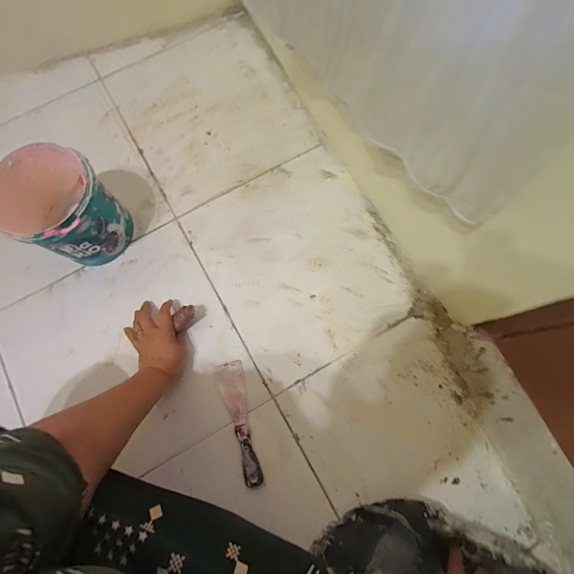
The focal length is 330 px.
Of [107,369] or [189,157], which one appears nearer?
[107,369]

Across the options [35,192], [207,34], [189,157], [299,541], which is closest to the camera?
[299,541]

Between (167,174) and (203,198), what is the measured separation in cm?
9.8

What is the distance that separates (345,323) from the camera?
22.67 inches

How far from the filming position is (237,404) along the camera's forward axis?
1.792ft

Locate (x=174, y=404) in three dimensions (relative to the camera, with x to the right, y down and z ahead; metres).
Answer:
(-0.189, 0.199, 0.544)

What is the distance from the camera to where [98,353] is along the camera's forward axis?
0.588m

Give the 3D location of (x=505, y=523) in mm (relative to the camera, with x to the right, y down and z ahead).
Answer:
(345, 373, 495)

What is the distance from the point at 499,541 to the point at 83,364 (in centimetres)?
73.1

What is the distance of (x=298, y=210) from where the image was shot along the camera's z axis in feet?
2.107

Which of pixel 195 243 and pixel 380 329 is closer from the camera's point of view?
pixel 380 329

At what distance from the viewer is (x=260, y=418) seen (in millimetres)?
539

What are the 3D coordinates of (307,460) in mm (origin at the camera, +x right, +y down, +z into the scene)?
(34, 284, 522)

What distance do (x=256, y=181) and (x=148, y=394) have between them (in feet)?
1.450

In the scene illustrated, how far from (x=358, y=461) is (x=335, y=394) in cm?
11.3

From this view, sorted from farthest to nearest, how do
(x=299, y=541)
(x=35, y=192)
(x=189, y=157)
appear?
(x=189, y=157)
(x=35, y=192)
(x=299, y=541)

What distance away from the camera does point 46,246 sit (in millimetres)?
522

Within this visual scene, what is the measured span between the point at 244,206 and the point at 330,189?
0.571 feet

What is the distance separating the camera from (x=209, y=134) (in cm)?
70.7

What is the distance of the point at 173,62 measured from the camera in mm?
757

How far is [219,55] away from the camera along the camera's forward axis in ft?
2.486

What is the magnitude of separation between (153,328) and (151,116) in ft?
1.550

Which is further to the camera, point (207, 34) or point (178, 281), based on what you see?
point (207, 34)
